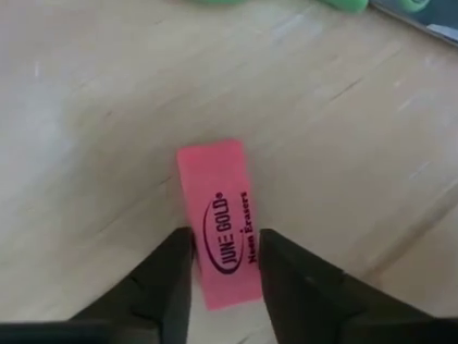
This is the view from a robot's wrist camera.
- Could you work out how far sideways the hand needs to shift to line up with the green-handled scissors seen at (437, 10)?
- 6.4 centimeters to the right
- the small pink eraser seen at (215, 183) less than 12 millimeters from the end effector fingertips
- no
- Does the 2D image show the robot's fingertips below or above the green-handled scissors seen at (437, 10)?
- below
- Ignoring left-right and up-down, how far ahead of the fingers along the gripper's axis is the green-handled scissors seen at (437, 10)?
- ~2.5 centimeters
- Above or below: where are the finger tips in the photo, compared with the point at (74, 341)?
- above
